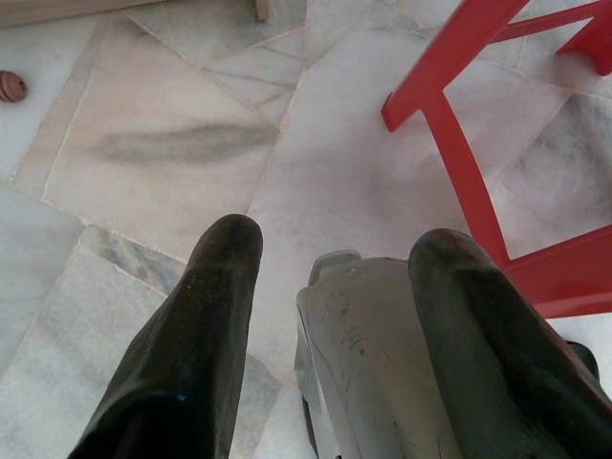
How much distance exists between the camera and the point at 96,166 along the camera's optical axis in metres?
0.553

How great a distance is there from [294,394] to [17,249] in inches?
16.53

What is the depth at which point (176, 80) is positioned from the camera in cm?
58.0

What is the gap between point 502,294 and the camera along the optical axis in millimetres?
68

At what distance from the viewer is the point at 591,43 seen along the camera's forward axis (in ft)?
1.911

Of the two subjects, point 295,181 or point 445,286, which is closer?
point 445,286

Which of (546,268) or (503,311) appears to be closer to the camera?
(503,311)

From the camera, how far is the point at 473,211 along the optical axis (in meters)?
0.420

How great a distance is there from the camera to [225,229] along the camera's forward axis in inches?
3.54

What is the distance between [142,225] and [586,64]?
27.80 inches

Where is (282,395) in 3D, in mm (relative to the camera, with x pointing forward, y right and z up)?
(498, -33, -211)

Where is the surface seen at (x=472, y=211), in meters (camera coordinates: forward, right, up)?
(0.422, 0.177, 0.020)

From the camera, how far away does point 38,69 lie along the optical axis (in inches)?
22.63

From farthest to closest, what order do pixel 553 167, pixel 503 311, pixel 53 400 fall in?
pixel 553 167, pixel 53 400, pixel 503 311

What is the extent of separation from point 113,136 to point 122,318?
0.260 meters

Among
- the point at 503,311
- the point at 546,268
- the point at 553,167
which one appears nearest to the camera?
the point at 503,311

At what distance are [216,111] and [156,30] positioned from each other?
0.542 feet

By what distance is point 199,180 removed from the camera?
0.552 meters

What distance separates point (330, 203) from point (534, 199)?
0.292 m

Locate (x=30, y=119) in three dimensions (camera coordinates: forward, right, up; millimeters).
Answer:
(562, -402, 161)

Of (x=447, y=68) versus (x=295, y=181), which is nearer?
(x=447, y=68)

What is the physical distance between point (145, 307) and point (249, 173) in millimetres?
228

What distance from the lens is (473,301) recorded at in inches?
2.71
